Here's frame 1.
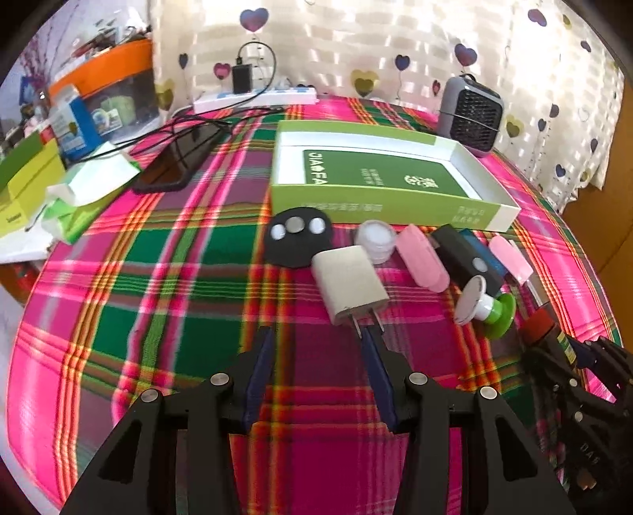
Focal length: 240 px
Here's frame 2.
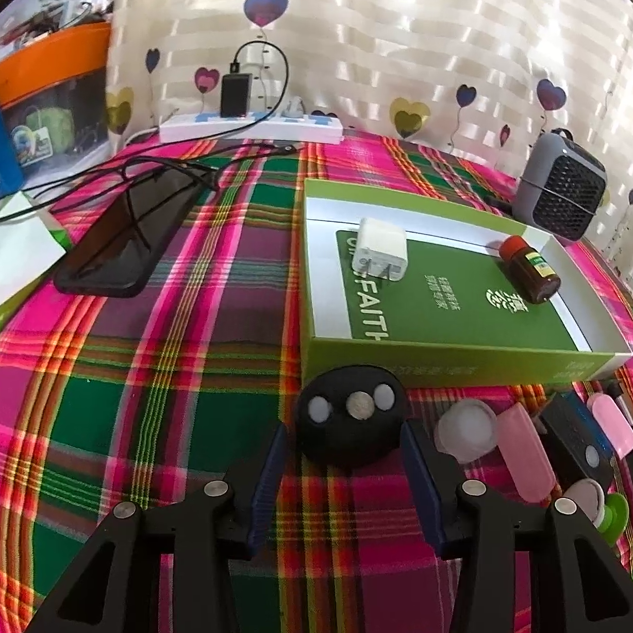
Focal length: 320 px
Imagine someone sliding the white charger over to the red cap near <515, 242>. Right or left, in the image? right
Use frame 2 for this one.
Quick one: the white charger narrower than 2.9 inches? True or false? True.
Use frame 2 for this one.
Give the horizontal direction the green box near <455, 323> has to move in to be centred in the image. left
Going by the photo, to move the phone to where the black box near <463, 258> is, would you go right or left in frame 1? right
